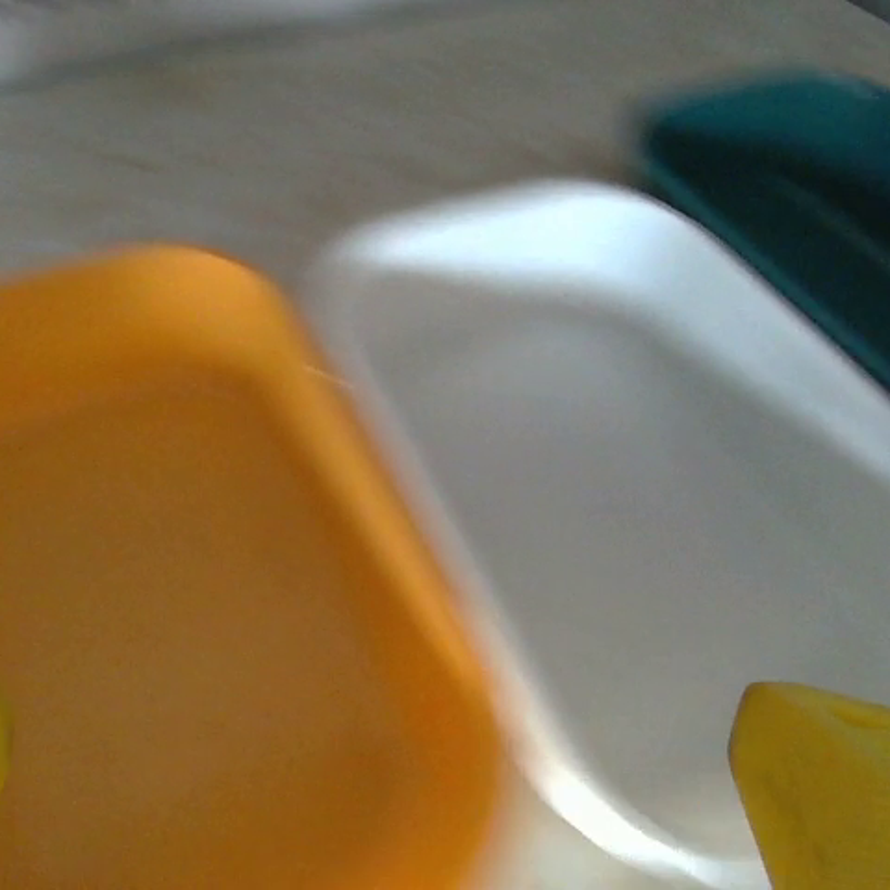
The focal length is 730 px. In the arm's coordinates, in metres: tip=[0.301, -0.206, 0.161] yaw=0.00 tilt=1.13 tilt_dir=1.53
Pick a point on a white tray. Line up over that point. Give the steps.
White tray: at (677, 508)
Where the gripper would land: (331, 883)
Offset right in the image ~ 0.131 m
Offset up in the image ~ 0.129 m
Image right, in the arm's axes = (cos(yaw), sin(yaw)) = (cos(0.00), sin(0.00)) = (1.000, 0.000)
Image up, in the arm's axes = (-sin(yaw), cos(yaw)) = (0.000, 1.000)
Move = offset right * image right + offset up * image up = 0.131 * (1.000, 0.000) + 0.129 * (0.000, 1.000) = (0.131, 0.129) m
Goal = tip + move = (0.301, -0.206) + (0.131, 0.129) = (0.432, -0.077) m
Distance to move = sqrt(0.131**2 + 0.129**2) = 0.184 m
Lined up before moving (within 0.02 m)? 0.184 >= 0.02, so no
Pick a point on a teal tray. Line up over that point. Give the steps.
Teal tray: at (833, 180)
Where the gripper would land: (331, 883)
Offset right in the image ~ 0.266 m
Offset up in the image ~ 0.335 m
Image right, in the arm's axes = (cos(yaw), sin(yaw)) = (cos(0.00), sin(0.00)) = (1.000, 0.000)
Image up, in the arm's axes = (-sin(yaw), cos(yaw)) = (0.000, 1.000)
Move = offset right * image right + offset up * image up = 0.266 * (1.000, 0.000) + 0.335 * (0.000, 1.000) = (0.266, 0.335) m
Goal = tip + move = (0.301, -0.206) + (0.266, 0.335) = (0.567, 0.129) m
Distance to move = sqrt(0.266**2 + 0.335**2) = 0.428 m
Lined up before moving (within 0.02 m)? 0.428 >= 0.02, so no
